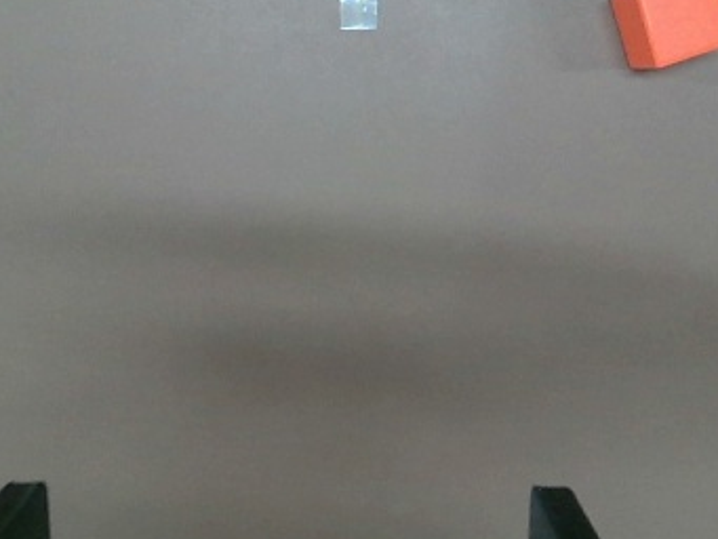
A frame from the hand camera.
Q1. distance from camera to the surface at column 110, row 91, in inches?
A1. about 20.4 inches

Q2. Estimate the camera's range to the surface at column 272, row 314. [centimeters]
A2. about 55.8 centimeters

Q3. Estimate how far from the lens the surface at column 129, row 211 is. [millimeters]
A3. about 538 millimeters

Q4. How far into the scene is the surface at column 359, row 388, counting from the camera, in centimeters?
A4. about 57.2 centimeters

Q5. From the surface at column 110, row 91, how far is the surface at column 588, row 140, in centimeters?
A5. about 31.4 centimeters

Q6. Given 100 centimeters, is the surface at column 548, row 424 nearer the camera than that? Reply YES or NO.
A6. YES

